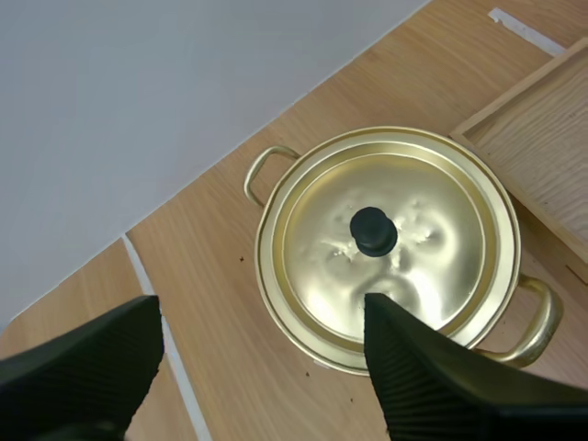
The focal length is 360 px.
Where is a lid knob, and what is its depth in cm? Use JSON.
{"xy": [374, 233], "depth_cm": 21.1}
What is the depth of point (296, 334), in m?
0.235
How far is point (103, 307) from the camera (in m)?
0.385
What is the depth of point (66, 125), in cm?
27.7
